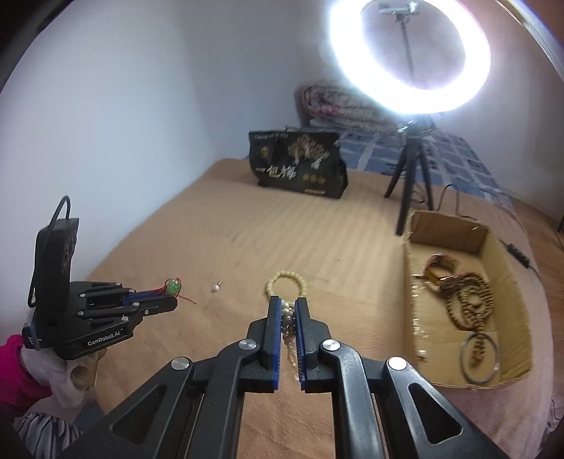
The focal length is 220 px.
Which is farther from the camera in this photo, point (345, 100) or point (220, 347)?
point (345, 100)

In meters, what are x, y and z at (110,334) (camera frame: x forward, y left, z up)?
(0.116, 0.133, -0.068)

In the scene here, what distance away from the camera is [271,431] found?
0.528 feet

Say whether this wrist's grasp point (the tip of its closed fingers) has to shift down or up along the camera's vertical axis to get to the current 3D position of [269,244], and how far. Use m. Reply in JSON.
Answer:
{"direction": "up", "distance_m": 0.038}

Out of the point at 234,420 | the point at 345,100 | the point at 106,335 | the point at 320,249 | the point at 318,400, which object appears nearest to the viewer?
the point at 234,420

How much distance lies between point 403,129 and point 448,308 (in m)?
0.296

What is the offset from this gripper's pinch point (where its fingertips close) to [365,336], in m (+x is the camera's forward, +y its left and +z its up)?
(0.099, -0.096, -0.071)

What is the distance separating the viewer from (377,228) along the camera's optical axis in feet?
1.215

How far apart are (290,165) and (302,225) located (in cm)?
16.3

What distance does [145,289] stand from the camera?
0.332 m

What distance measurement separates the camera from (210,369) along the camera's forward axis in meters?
0.068

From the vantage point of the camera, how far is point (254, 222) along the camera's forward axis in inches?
16.94

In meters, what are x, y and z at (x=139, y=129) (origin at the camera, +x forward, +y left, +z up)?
(0.422, 0.386, 0.311)

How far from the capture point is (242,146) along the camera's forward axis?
792 mm

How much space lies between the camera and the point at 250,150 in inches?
19.83

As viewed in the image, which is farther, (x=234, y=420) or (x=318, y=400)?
(x=318, y=400)

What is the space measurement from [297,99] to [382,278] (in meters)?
1.119

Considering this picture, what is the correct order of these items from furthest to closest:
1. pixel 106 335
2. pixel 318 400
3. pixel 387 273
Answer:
pixel 387 273, pixel 318 400, pixel 106 335

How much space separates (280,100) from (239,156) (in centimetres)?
40.8

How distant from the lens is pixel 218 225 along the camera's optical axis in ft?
1.450

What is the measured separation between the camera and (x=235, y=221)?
444mm

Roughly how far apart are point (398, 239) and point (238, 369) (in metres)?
0.357

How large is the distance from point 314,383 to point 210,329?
236 millimetres

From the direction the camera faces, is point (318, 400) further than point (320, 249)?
No

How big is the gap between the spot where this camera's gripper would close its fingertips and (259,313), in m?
0.160

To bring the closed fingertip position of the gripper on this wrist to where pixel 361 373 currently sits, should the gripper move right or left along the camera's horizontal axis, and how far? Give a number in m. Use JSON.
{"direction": "right", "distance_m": 0.026}

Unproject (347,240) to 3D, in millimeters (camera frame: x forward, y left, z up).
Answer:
(357, -108, 9)
